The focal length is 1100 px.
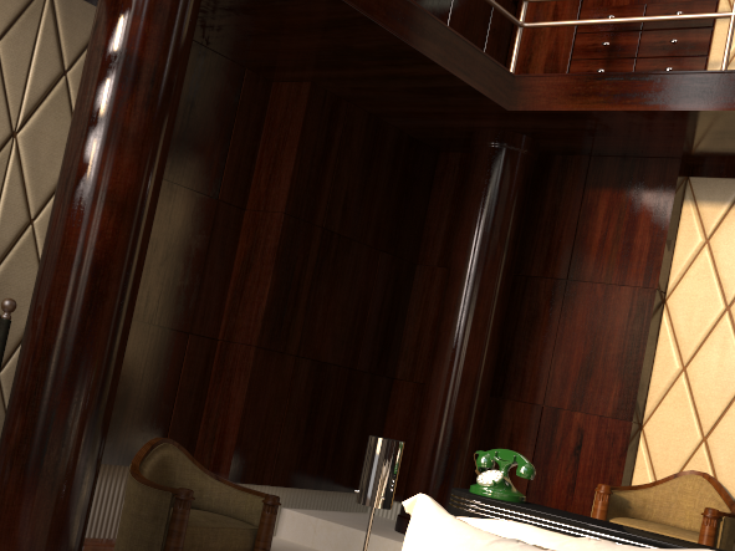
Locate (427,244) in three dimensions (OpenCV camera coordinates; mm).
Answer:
(313, -161, 5759)

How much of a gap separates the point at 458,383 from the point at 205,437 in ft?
3.84

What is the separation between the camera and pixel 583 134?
16.3ft

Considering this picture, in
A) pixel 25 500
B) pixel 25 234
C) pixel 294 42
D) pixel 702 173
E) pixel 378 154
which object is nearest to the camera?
pixel 25 500

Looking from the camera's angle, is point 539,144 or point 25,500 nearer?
point 25,500

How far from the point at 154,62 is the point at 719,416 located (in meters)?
2.83

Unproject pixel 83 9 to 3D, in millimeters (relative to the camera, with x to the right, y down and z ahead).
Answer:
(-1090, -1022, 4344)

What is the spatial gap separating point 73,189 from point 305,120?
1794 millimetres

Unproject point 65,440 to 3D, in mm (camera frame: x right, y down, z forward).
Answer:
(-901, 494, 3303)

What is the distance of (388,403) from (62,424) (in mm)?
2604

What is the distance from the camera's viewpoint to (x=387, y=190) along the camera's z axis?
5.52 metres

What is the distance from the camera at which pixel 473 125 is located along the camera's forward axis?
5.18m

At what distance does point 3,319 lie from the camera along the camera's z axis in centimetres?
334

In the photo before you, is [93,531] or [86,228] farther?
[93,531]

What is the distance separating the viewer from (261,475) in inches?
196

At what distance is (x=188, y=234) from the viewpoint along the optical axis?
15.9 ft

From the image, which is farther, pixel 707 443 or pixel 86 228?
pixel 707 443

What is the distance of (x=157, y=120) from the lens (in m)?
3.46

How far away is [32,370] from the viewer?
3.32m

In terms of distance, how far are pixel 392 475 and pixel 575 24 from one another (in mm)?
2637

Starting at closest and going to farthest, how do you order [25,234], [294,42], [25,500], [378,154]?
1. [25,500]
2. [25,234]
3. [294,42]
4. [378,154]

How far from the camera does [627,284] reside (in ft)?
16.5

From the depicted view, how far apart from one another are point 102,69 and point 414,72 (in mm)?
1541
